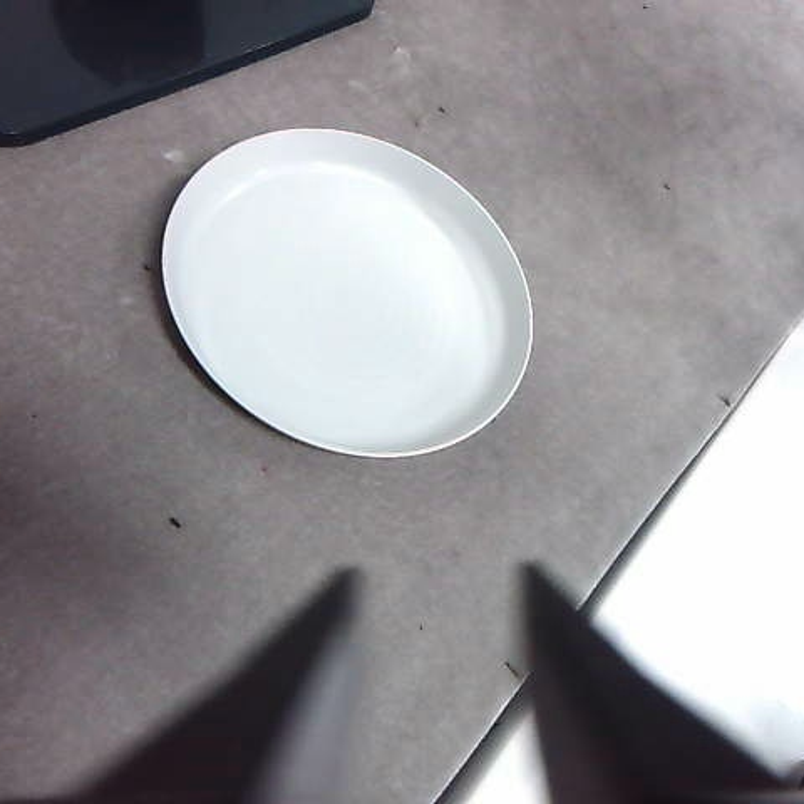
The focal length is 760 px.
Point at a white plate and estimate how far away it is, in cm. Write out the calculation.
Pixel: (345, 288)
Edges: (174, 206), (520, 379)
Size in the image = sqrt((520 - 174)^2 + (379 - 206)^2) = 387 px
Real size ≈ 18.6 cm
Distance from the camera = focal length * real size / size in the image = 760 * 18.6 / 387 = 36.5 cm
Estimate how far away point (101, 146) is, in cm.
37.2
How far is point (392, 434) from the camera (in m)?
0.359
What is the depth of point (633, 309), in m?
0.464
